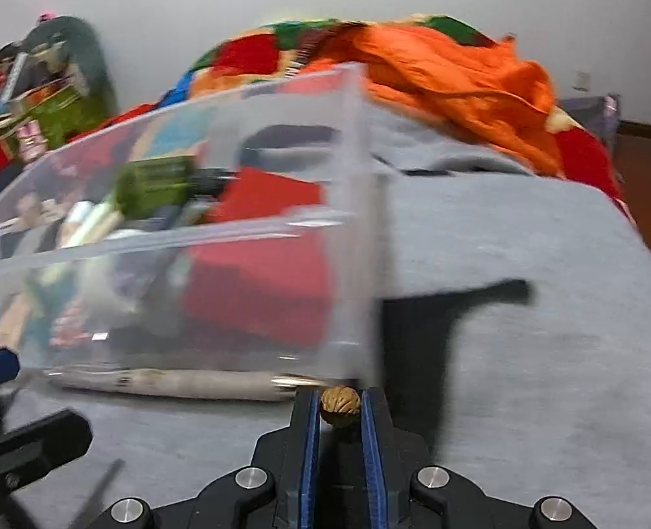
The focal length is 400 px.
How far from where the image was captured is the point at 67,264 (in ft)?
0.381

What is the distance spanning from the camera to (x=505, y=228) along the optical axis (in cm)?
18.9

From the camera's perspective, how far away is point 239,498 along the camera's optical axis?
6.7 centimetres

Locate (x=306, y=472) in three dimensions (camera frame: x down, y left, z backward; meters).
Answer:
(0.045, 0.004, -0.078)

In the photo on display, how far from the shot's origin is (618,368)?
0.121 meters

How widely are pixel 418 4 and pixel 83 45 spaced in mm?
1485

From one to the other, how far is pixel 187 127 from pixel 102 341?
155mm

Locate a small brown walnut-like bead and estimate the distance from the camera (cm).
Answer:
[341, 396], 12.1 cm

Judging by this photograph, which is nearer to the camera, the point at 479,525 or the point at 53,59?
the point at 479,525

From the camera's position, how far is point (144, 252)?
0.109m

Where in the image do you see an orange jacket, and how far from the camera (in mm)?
(458, 72), 416 mm

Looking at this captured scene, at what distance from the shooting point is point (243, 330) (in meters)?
0.131

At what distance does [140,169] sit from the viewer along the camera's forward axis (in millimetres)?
233

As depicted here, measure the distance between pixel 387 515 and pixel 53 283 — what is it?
0.442 ft

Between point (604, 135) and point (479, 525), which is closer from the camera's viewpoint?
point (479, 525)

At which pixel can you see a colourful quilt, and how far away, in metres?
[278, 48], 0.775 metres

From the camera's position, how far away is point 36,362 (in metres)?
0.174

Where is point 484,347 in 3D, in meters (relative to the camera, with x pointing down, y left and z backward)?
(0.031, -0.060, -0.141)

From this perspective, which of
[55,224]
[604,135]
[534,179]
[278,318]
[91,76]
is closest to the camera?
[278,318]

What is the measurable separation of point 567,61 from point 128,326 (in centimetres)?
199.8
